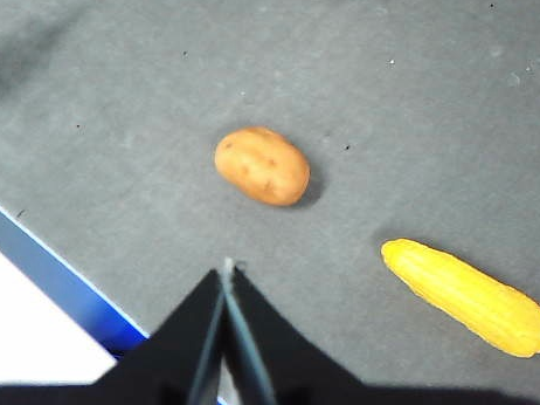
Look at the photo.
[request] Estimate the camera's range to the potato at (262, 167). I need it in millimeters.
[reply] about 459 millimeters
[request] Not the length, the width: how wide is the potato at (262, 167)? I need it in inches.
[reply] about 2.4 inches
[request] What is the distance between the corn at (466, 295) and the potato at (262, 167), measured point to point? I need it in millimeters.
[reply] about 189 millimeters
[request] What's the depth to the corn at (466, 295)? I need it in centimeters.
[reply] about 40.0 centimeters
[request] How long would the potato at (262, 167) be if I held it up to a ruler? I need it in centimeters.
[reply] about 9.0 centimeters
